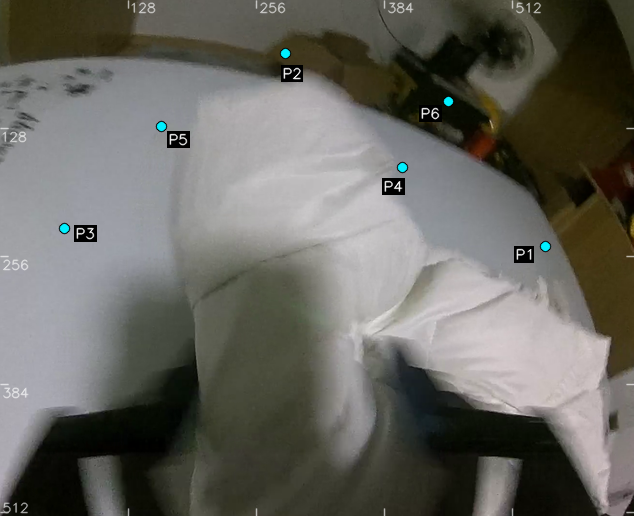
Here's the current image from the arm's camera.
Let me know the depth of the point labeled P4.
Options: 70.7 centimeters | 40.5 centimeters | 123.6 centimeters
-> 40.5 centimeters
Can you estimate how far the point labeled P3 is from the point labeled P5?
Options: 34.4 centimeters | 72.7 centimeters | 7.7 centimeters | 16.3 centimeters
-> 16.3 centimeters
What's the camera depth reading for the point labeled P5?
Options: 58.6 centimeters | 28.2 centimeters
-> 28.2 centimeters
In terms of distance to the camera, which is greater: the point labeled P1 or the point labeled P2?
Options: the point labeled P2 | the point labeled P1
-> the point labeled P2
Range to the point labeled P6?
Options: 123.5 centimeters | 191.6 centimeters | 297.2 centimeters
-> 123.5 centimeters
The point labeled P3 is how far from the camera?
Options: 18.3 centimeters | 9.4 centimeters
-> 18.3 centimeters
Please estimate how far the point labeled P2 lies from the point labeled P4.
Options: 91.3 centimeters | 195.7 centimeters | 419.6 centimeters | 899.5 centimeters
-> 91.3 centimeters
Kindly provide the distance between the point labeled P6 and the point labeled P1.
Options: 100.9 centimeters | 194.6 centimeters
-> 100.9 centimeters
